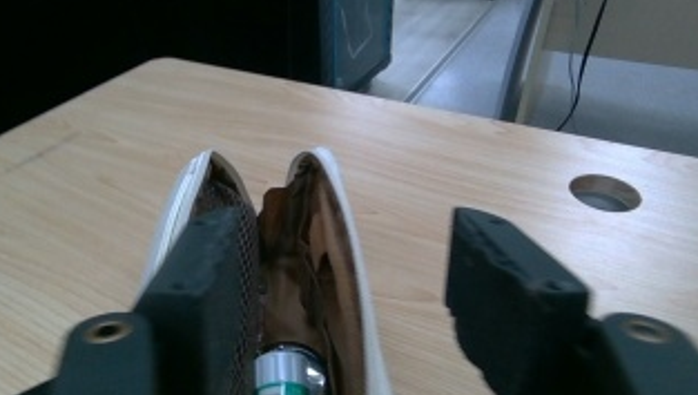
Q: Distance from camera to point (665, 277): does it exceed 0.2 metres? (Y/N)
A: Y.
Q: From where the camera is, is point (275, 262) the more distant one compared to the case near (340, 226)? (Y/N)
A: Y.
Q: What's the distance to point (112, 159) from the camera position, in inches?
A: It's 17.2 inches away.
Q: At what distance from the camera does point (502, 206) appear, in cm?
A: About 38.1 centimetres from the camera.
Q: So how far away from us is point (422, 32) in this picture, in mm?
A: The depth is 2582 millimetres.
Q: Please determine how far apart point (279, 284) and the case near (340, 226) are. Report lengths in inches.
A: Just about 4.4 inches.
